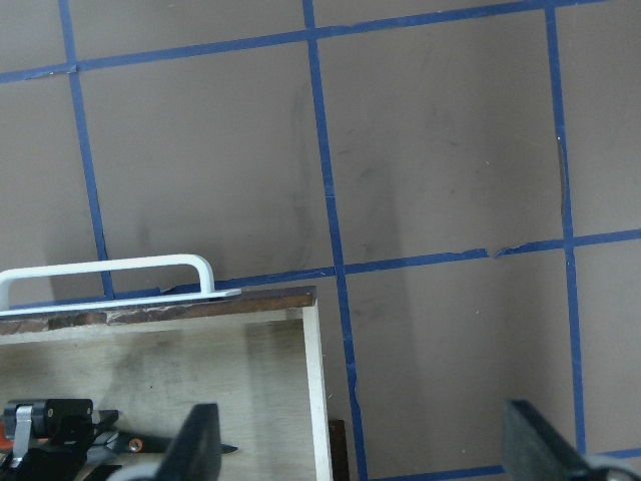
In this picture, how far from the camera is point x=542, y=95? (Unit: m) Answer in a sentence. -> The z-distance from the camera to point x=542, y=95 is 0.467 m.
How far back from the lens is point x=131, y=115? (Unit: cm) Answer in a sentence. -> Point x=131, y=115 has a depth from the camera of 47.4 cm.
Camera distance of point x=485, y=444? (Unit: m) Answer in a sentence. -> The range from the camera to point x=485, y=444 is 0.503 m.
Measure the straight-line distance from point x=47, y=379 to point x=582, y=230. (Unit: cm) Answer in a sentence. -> The straight-line distance between point x=47, y=379 and point x=582, y=230 is 51.8 cm.
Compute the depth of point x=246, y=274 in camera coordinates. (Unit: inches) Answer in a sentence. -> Measured from the camera, point x=246, y=274 is 19.2 in away.
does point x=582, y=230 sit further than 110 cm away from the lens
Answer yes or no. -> no
